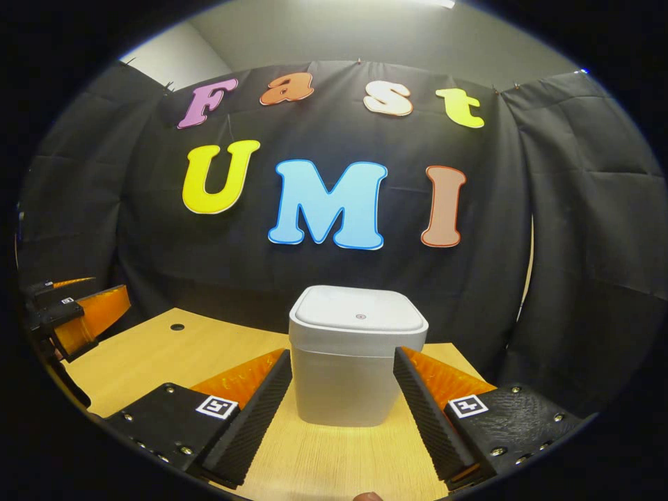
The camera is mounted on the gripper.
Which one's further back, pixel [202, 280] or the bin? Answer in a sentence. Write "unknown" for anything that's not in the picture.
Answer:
My answer is pixel [202, 280].
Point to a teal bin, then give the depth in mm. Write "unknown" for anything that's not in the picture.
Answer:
unknown
